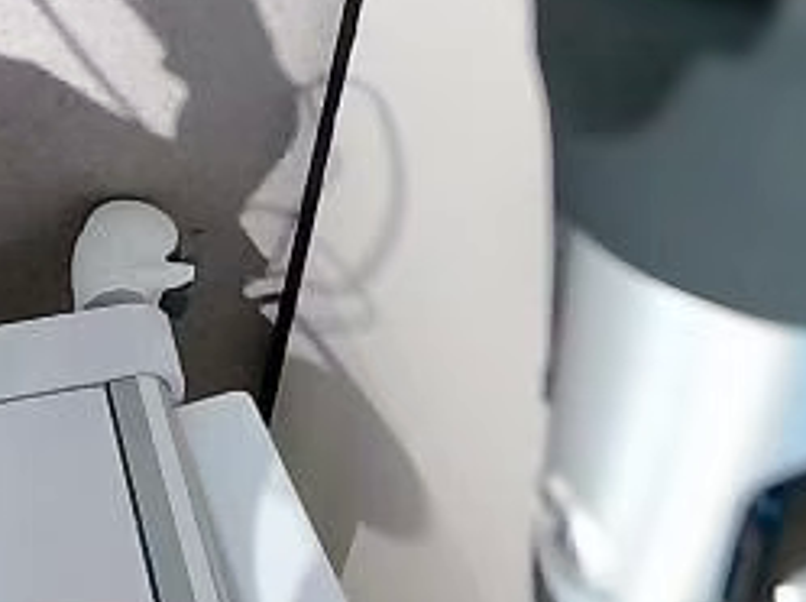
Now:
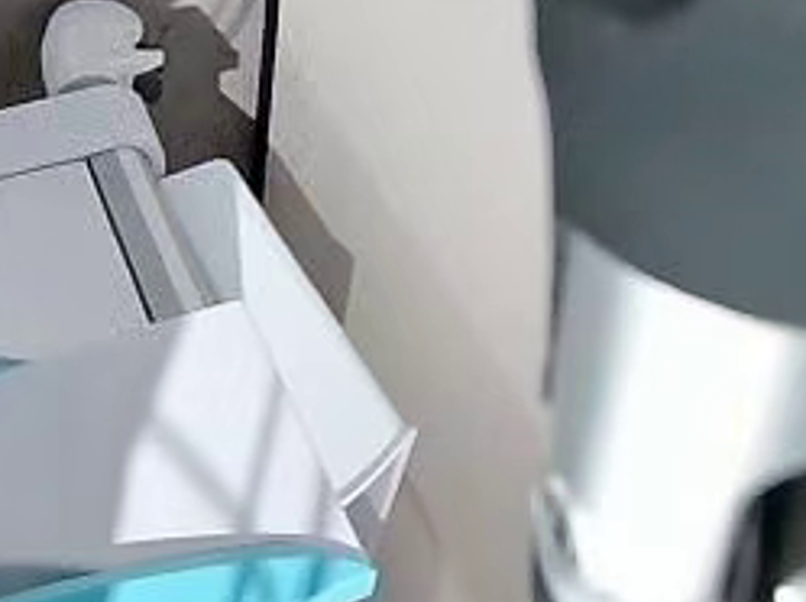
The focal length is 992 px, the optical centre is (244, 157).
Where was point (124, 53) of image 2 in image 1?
[155, 265]
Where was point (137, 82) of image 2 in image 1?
[165, 299]
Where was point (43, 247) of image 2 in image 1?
[52, 479]
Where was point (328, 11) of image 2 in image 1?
[368, 243]
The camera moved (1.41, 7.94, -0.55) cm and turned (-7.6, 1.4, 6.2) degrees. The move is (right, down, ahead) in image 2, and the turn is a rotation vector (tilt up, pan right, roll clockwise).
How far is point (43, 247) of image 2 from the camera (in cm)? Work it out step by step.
In image 1: (52, 479)
Lens distortion: small
With the camera's turn undone = (52, 479) rotated by (7.6, -1.4, -6.2) degrees = (62, 359)
Parallax in y = 359 - 247 = 112 px
Pixels from centre = 359 - 157 = 202 px
Depth = (focal length * move down - pixels from centre * move ahead) / parallax = (992 * 7.94 - 202 * (-0.55)) / 112 = (7876.48 - (-111.1)) / 112 = 7987.58 / 112 = 71.3 cm
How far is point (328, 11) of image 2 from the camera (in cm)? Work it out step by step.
In image 1: (368, 243)
Lens distortion: small
With the camera's turn undone = (368, 243) rotated by (7.6, -1.4, -6.2) degrees = (345, 99)
Parallax in y = 99 - 11 = 88 px
Pixels from centre = 99 - 157 = -58 px
Depth = (focal length * move down - pixels from centre * move ahead) / parallax = (992 * 7.94 - (-58) * (-0.55)) / 88 = (7876.48 - 31.9) / 88 = 7844.58 / 88 = 89.1 cm
